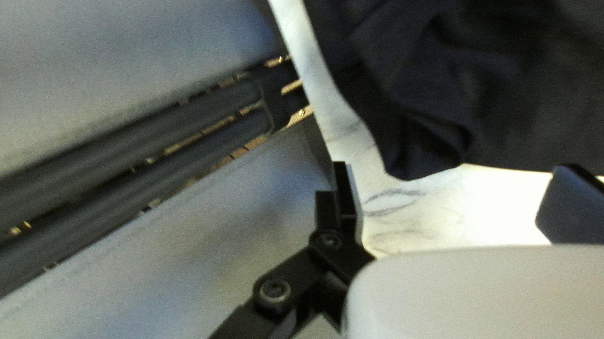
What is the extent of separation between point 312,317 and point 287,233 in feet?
0.519

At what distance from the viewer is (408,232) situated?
249 mm

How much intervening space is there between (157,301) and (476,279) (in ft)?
0.570

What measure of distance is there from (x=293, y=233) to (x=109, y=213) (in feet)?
0.441

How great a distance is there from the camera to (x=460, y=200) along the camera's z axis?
0.213 meters

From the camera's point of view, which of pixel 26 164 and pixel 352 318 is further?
pixel 26 164

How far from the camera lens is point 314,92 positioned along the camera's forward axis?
9.26 inches

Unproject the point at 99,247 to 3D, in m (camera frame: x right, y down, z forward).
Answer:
(-0.102, 0.035, 0.170)

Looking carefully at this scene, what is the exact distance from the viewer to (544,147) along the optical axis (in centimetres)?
16.4

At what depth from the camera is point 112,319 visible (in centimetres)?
17.3

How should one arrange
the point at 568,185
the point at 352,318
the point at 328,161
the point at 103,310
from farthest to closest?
the point at 328,161, the point at 103,310, the point at 568,185, the point at 352,318

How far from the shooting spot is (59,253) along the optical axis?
154 mm

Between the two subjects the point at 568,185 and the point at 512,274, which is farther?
the point at 568,185

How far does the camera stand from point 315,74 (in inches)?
8.96

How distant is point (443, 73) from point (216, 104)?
0.427ft

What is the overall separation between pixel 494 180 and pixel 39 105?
0.232 meters

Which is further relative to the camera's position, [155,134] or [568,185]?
[155,134]

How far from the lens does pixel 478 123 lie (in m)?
0.173

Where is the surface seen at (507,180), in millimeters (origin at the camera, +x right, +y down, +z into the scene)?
(114, 2, 190)

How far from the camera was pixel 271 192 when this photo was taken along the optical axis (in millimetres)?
253

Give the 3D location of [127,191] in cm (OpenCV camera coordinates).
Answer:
(-8.9, 0.7, 17.3)

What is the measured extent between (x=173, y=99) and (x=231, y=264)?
0.360 ft

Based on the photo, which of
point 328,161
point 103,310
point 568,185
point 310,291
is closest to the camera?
point 310,291
